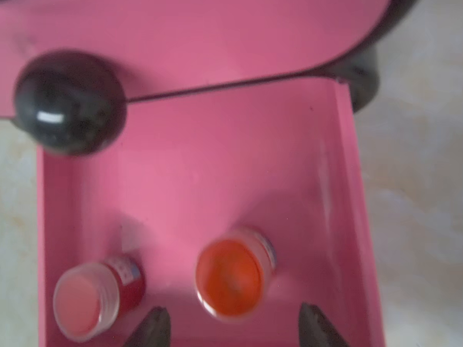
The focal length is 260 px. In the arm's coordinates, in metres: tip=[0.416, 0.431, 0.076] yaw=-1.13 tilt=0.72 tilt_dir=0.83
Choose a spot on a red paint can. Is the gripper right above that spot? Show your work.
Red paint can: pixel (94, 297)
Where the gripper would land: (266, 278)
Gap right in the image ~ -0.075 m
Gap up in the image ~ -0.004 m
Image right, in the arm's axes = (cos(yaw), sin(yaw)) = (cos(-1.13), sin(-1.13)) = (0.427, -0.904)
Image up, in the arm's axes = (-sin(yaw), cos(yaw)) = (0.904, 0.427)
Move = gap right * image right + gap up * image up = -0.075 * (0.427, -0.904) + (-0.004) * (0.904, 0.427) = (-0.036, 0.066) m
New position = tip + move = (0.416, 0.431) + (-0.036, 0.066) = (0.380, 0.497) m
Distance to move = sqrt((-0.036)**2 + 0.066**2) = 0.075 m
Lined up (within 0.02 m)? 0.075 >= 0.02, so no
